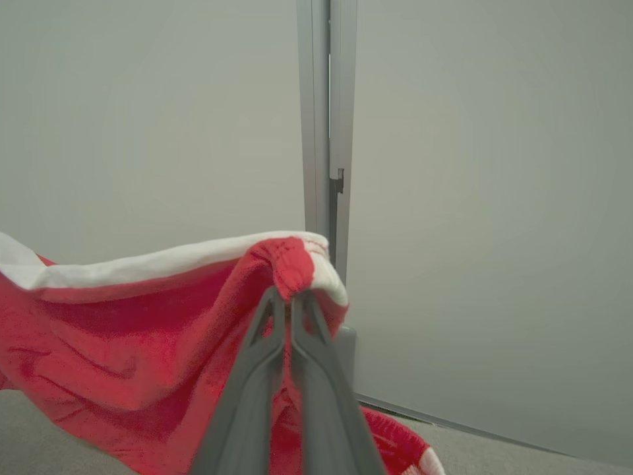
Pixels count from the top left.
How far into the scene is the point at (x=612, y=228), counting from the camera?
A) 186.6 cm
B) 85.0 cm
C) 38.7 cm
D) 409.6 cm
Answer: C)
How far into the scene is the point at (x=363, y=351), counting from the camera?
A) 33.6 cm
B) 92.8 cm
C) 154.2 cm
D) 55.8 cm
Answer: D)
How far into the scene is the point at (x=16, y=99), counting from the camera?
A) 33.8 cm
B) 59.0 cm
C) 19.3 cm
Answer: B)
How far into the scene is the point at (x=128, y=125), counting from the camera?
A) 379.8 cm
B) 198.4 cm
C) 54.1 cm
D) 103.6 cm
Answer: C)
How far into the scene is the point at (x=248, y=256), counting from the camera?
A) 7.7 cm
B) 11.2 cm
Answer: B)
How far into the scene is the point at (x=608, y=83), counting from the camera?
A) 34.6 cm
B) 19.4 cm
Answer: A)
